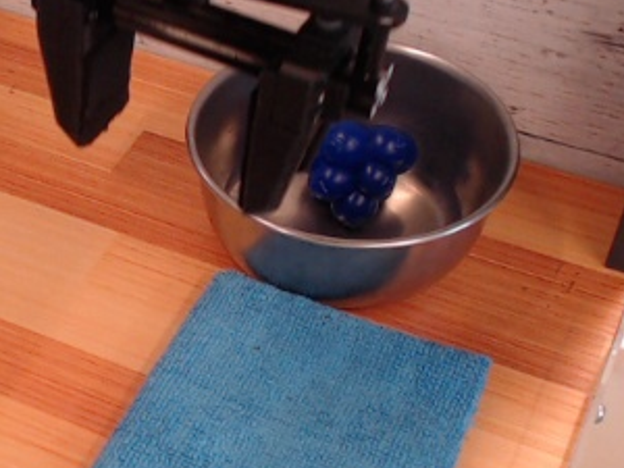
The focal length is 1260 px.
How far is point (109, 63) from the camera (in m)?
0.345
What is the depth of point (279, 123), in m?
0.306
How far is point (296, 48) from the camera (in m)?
0.300
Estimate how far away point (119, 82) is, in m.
0.357
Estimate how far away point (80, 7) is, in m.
0.315
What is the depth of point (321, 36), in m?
0.298
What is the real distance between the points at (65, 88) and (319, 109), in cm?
7.1
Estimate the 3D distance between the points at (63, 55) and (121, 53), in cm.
2.7
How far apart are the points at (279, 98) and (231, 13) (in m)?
0.029
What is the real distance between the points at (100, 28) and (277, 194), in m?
0.064
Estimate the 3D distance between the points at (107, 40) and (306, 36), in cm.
6.4
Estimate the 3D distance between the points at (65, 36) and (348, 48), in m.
0.072
